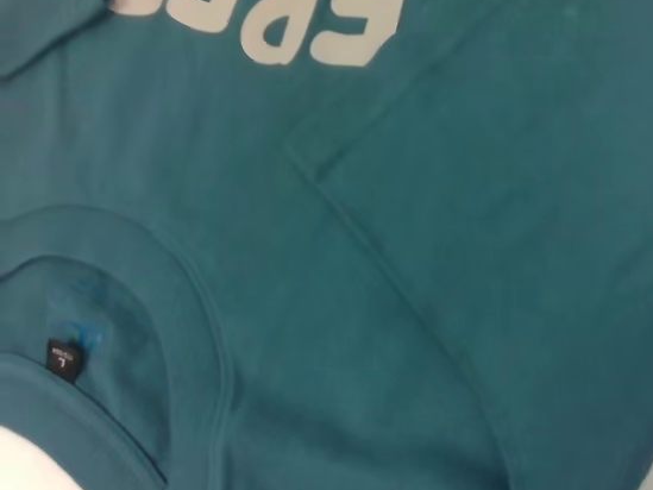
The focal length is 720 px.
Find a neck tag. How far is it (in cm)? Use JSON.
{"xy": [67, 360], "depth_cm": 30.3}
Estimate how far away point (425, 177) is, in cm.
26.0
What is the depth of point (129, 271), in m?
0.301
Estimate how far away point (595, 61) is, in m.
0.246
